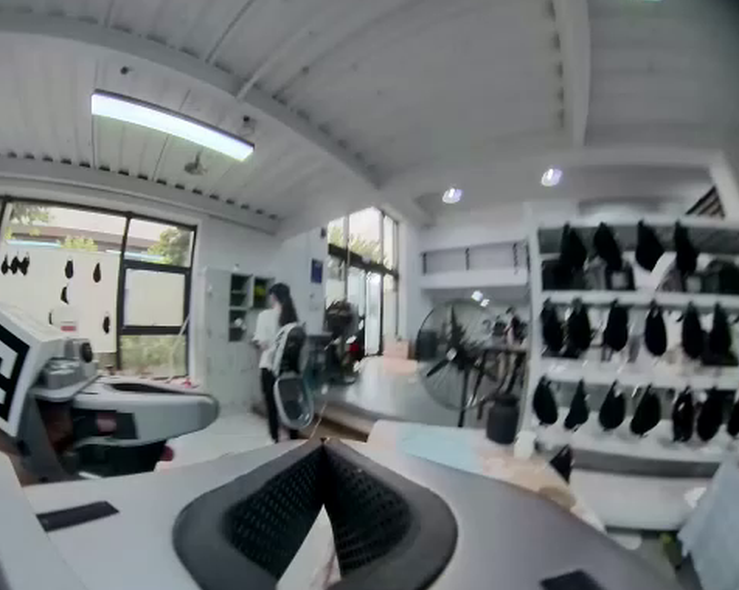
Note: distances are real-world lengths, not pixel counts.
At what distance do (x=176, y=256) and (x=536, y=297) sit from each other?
389.0 cm

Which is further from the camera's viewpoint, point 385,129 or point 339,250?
point 339,250

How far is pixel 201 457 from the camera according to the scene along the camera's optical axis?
1.44 m

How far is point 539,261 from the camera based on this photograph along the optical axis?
126.4cm

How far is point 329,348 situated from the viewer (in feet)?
13.49

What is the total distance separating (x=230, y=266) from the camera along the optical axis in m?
2.91

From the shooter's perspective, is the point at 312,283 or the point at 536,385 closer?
the point at 536,385

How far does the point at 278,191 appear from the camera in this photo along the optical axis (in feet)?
9.14

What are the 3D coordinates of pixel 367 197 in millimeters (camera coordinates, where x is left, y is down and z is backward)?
(6, -1153, -2734)

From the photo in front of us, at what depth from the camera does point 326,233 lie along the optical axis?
14.701 feet

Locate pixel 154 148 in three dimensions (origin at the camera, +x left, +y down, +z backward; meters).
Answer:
(2.038, -1.574, -1.566)

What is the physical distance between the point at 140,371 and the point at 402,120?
412.7 cm

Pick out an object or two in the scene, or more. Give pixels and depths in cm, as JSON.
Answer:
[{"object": "towel", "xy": [446, 449], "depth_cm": 81.0}]

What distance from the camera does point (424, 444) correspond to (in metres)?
0.84

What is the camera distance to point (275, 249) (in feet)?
11.63

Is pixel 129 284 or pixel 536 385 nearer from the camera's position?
pixel 536 385

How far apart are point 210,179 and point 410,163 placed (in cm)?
230.6

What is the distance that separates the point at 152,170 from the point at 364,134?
7.821ft
